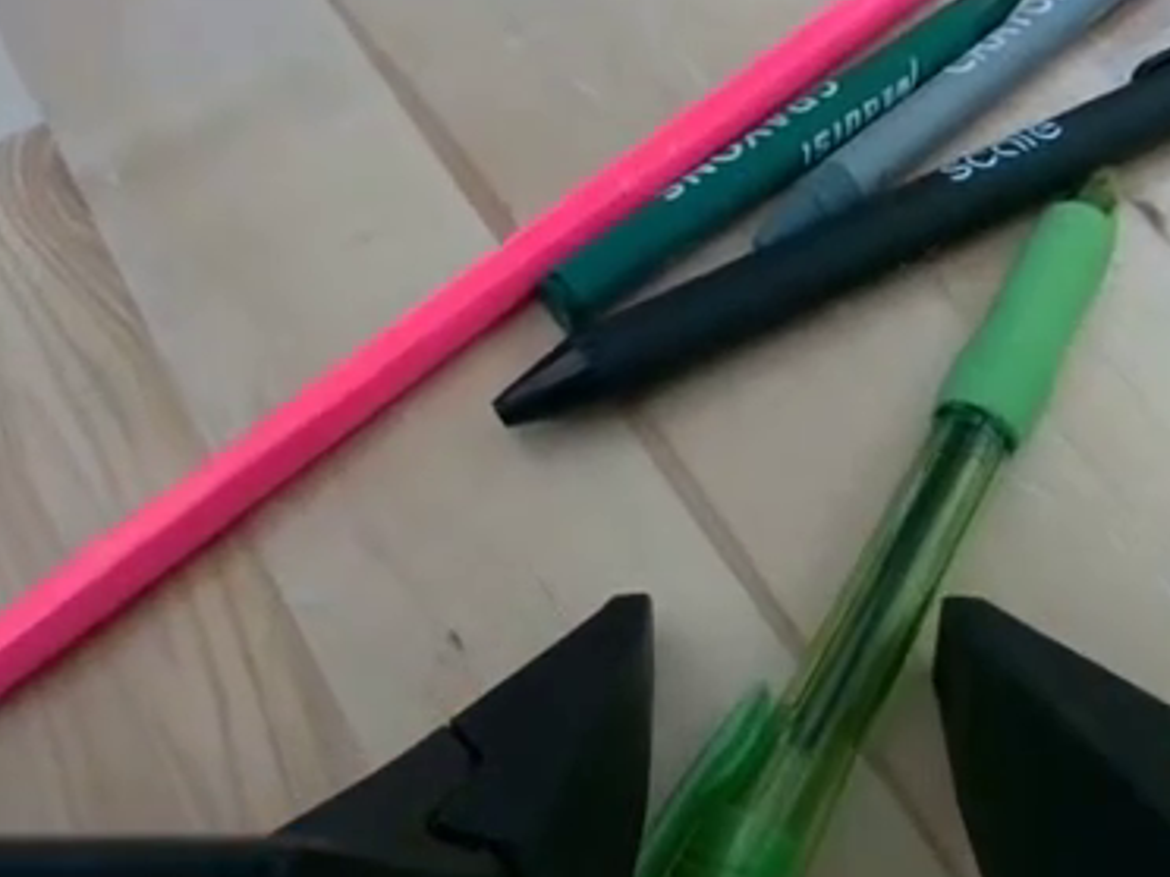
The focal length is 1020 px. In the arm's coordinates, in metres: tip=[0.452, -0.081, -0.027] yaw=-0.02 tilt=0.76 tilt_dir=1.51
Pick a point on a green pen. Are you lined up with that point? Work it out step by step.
Green pen: at (910, 579)
Where the gripper would land, going straight down: (805, 655)
Gap right in the image: about 0.012 m
Gap up in the image: about 0.008 m
Image right, in the arm's axes = (cos(yaw), sin(yaw)) = (cos(-0.02), sin(-0.02)) = (1.000, -0.020)
Image up, in the arm's axes = (-sin(yaw), cos(yaw)) = (0.020, 1.000)
Move = gap right * image right + gap up * image up = 0.012 * (1.000, -0.020) + 0.008 * (0.020, 1.000) = (0.012, 0.008) m
New position = tip + move = (0.452, -0.081) + (0.012, 0.008) = (0.464, -0.073) m
Distance to move = sqrt(0.012^2 + 0.008^2) = 0.014 m
Lined up (within 0.02 m)? 0.014 < 0.02, so yes
